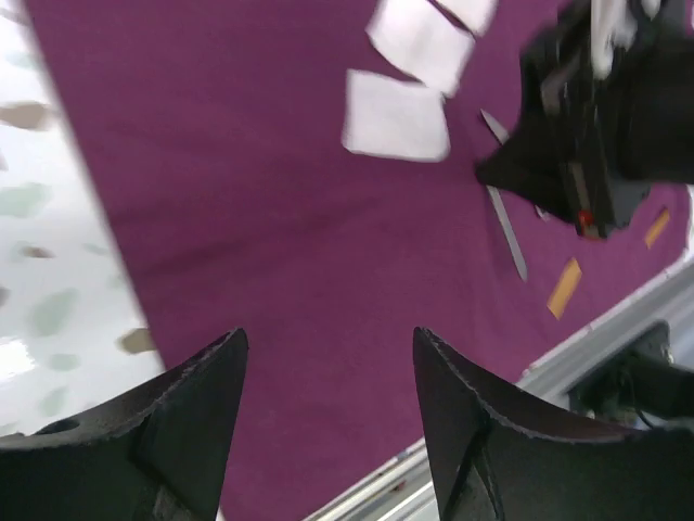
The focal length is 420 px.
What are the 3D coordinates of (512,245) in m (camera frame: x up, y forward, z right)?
(0.015, 0.357, 0.134)

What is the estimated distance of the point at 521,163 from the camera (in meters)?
0.24

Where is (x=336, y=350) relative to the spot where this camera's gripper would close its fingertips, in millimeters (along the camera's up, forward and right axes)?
(-32, 130, -3)

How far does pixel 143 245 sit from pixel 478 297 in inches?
9.81

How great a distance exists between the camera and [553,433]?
2.43 inches

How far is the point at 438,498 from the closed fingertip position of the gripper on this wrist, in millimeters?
61

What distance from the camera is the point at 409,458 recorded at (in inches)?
13.05

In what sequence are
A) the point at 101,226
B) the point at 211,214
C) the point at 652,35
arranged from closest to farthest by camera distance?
the point at 652,35, the point at 101,226, the point at 211,214

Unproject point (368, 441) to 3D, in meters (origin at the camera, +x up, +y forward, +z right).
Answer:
(-0.128, 0.305, 0.010)

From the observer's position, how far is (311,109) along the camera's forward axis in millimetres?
243

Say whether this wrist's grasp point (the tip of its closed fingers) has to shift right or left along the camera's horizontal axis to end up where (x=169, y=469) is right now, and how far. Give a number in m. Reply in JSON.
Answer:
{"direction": "left", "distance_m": 0.028}

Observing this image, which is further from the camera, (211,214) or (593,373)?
(593,373)

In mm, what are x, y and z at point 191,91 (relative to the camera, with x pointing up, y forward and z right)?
(86, 209, -81)

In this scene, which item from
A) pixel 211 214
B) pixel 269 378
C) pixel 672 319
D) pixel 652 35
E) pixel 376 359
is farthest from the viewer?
pixel 672 319

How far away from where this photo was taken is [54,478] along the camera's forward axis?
5.1 cm

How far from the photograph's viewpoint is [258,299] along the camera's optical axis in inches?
9.62

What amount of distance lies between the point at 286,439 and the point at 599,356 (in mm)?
373

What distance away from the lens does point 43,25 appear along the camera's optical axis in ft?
0.57

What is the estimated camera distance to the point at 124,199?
0.20 m

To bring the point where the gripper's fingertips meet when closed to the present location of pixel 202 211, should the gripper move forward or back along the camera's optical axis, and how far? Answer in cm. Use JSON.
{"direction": "forward", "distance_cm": 7.2}

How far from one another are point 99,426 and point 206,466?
4.1cm

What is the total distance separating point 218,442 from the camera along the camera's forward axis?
0.11 metres

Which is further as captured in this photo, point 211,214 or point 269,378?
point 269,378

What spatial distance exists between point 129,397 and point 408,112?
0.24m

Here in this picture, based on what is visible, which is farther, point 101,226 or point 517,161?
point 517,161

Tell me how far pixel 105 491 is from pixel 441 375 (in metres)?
0.07

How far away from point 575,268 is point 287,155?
315 millimetres
